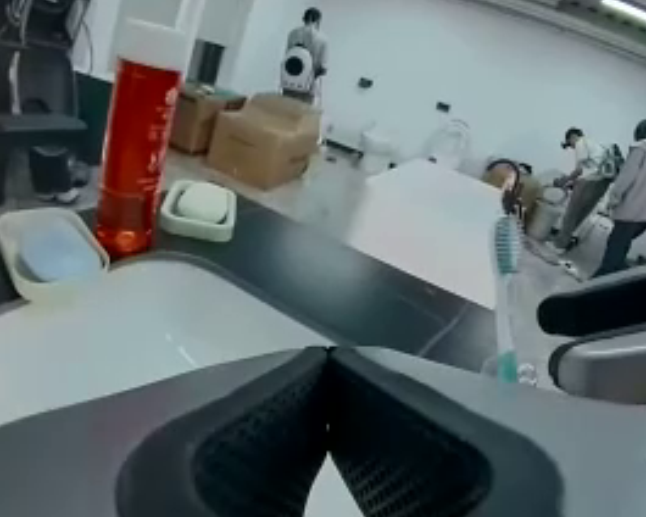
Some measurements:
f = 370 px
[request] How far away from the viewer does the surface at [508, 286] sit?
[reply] Roughly 19 cm.
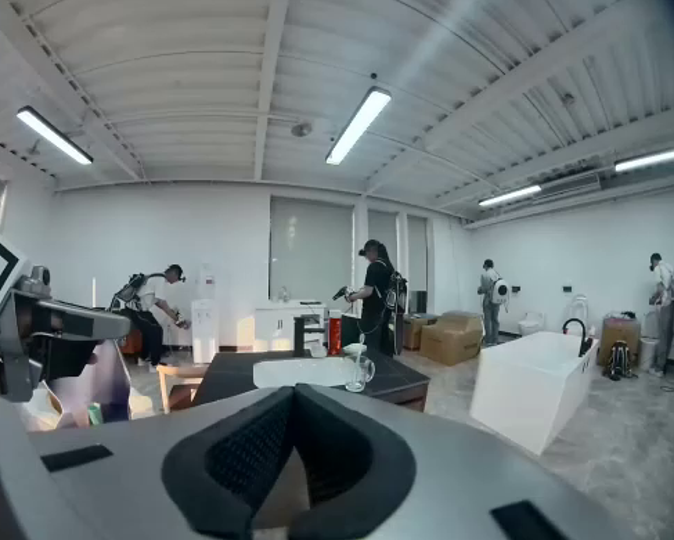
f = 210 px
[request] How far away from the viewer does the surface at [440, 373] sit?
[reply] Roughly 240 cm.
